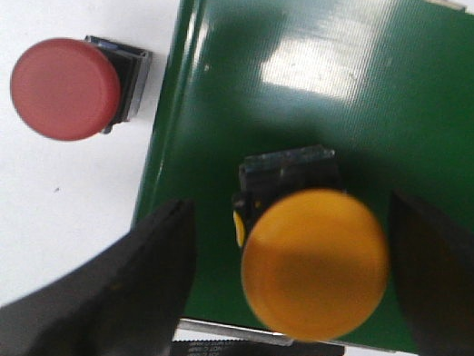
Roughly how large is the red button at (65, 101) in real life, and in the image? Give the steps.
Physical span ~ 3.7 cm
Opposite edges: (65, 39), (65, 139)
Span in the image = 139 - 39 = 100 px
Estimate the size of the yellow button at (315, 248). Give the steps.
Physical span ~ 4.0 cm
Opposite edges: (315, 190), (315, 340)
Span in the image = 340 - 190 = 150 px
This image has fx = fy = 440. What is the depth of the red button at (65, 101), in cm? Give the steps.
Depth = focal length * physical span / span in the image = 440 * 3.7 / 100 = 16.3 cm
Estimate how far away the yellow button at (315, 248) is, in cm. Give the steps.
Depth = focal length * physical span / span in the image = 440 * 4.0 / 150 = 11.7 cm
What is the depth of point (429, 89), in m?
0.188
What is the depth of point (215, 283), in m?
0.191
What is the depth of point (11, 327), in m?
0.063
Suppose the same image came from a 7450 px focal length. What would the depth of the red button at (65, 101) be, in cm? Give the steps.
Depth = focal length * physical span / span in the image = 7450 * 3.7 / 100 = 275.6 cm
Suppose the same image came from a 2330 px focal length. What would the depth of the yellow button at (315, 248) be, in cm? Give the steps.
Depth = focal length * physical span / span in the image = 2330 * 4.0 / 150 = 62.1 cm
